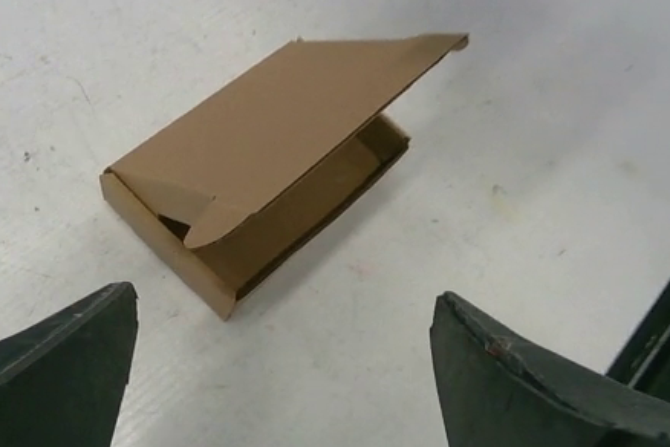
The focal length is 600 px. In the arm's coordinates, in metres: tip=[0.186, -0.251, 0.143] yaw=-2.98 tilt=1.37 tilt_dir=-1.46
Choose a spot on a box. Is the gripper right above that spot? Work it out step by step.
Box: at (228, 189)
Spot straight below the gripper: (218, 402)
Error right in the picture ≈ -0.011 m
Error up in the picture ≈ 0.055 m
Picture right, in the arm's axes = (cos(yaw), sin(yaw)) = (cos(-2.98), sin(-2.98)) = (-0.987, -0.161)
Picture up, in the arm's axes = (-sin(yaw), cos(yaw)) = (0.161, -0.987)
Move = error right × picture right + error up × picture up = -0.011 × (-0.987, -0.161) + 0.055 × (0.161, -0.987) = (0.020, -0.053) m
Goal = tip + move = (0.186, -0.251) + (0.020, -0.053) = (0.206, -0.304) m
Length of the move = √(0.020² + (-0.053)²) = 0.057 m
Lined up (within 0.02 m)? 0.057 ≥ 0.02, so no
